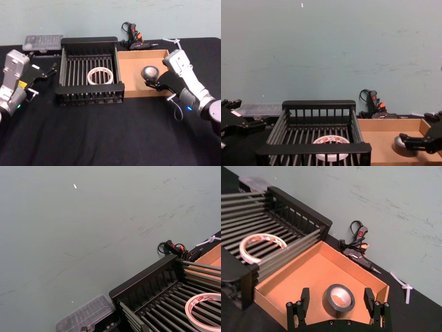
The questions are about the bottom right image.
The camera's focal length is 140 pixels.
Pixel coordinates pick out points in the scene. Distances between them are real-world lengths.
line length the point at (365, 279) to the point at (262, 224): 0.305 meters
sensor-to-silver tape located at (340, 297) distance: 0.287 meters
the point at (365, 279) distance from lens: 0.342 meters
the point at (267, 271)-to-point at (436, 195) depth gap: 0.085 meters
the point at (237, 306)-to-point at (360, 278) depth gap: 0.137 meters
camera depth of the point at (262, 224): 0.362 meters
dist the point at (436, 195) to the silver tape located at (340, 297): 0.309 meters
